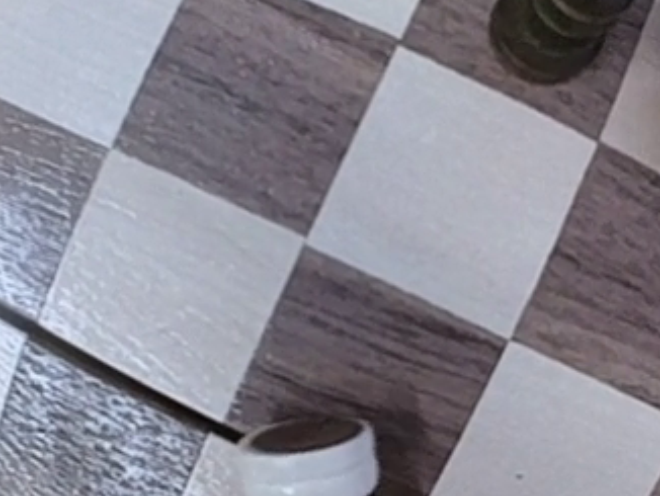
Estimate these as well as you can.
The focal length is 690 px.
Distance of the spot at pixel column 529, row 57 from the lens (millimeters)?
84 millimeters
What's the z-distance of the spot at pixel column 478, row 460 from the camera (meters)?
0.091 meters
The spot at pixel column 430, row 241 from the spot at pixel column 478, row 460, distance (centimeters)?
3.1 centimeters
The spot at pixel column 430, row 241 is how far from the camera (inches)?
3.6 inches
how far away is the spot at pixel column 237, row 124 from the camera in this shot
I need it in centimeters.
9.2 centimeters
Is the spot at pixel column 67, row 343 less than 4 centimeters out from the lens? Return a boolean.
false
